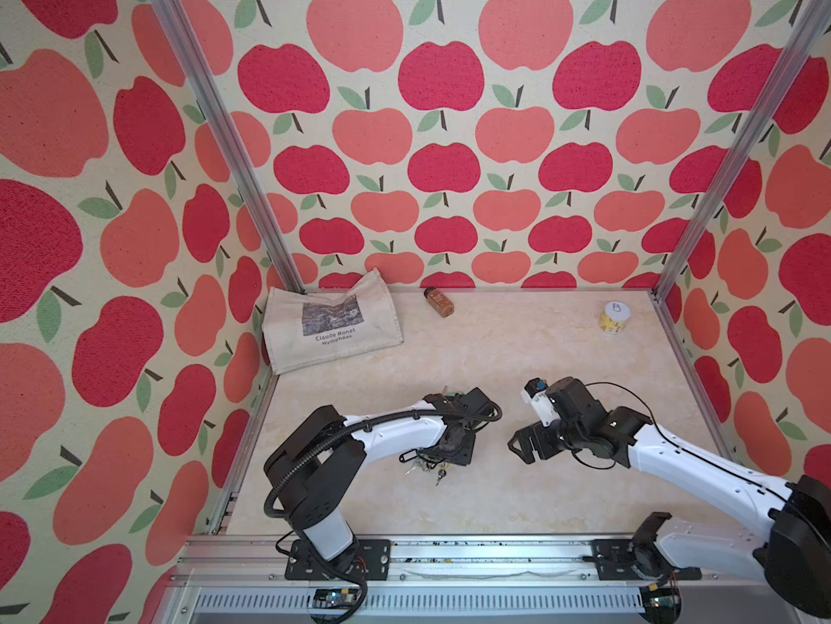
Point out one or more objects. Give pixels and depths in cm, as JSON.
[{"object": "small amber bottle", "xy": [438, 300], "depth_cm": 116.2}]
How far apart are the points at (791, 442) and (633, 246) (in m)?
0.629
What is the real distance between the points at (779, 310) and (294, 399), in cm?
114.7
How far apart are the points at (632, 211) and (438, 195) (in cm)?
54.4
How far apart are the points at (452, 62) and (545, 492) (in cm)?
95.6
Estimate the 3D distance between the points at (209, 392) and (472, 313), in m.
0.713
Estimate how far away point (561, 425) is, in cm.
70.0
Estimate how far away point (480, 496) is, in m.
0.835
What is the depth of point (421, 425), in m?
0.582
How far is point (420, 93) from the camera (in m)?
0.857
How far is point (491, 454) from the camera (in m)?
0.896
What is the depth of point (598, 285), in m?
1.260
